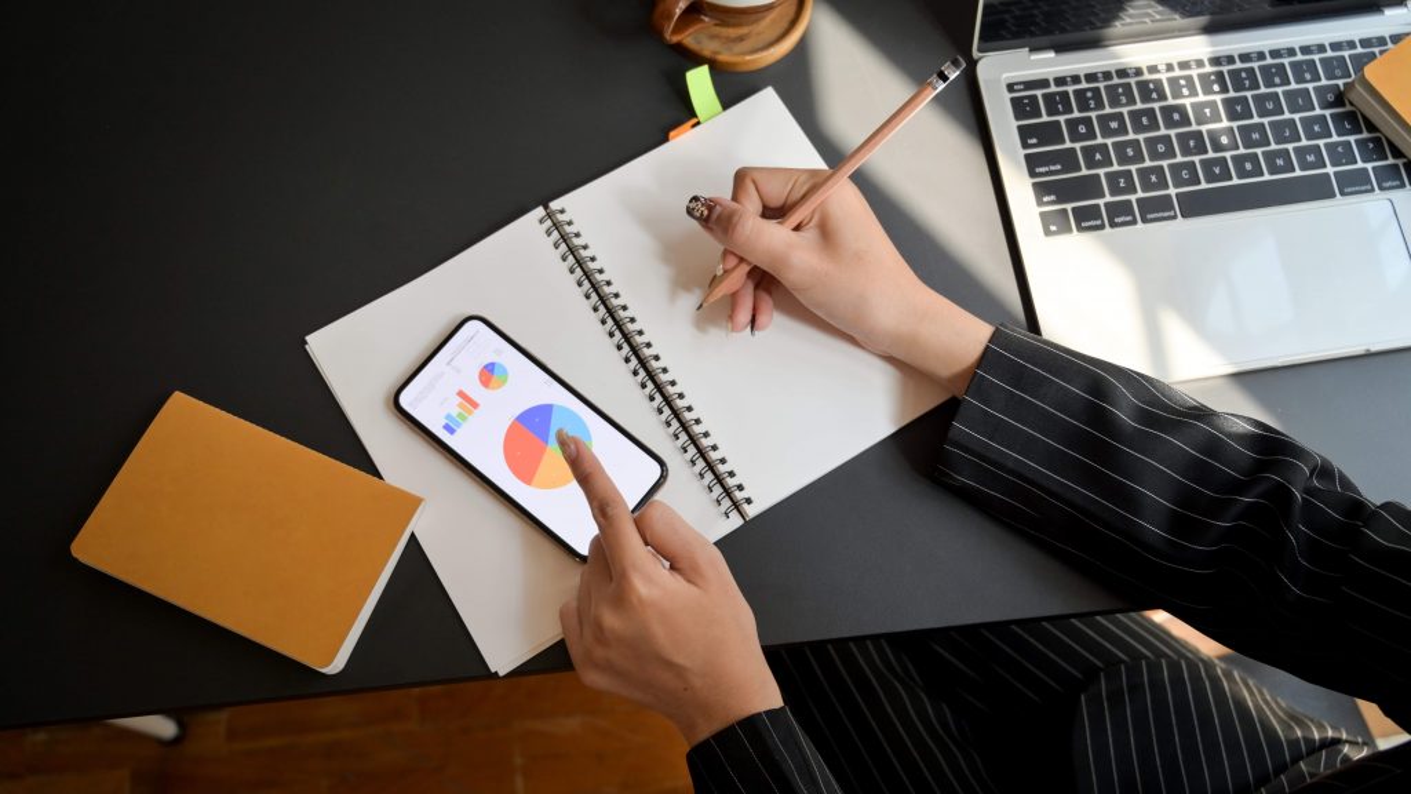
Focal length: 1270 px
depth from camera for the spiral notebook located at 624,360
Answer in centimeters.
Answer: 73.6 centimeters
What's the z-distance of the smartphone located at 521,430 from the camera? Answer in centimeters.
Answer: 71.9 centimeters
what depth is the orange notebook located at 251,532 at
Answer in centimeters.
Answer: 69.7 centimeters
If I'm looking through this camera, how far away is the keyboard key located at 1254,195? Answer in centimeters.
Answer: 77.0 centimeters
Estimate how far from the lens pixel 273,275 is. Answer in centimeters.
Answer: 74.8 centimeters
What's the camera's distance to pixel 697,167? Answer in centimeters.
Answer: 77.1 centimeters
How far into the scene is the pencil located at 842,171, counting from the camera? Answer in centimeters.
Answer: 68.7 centimeters
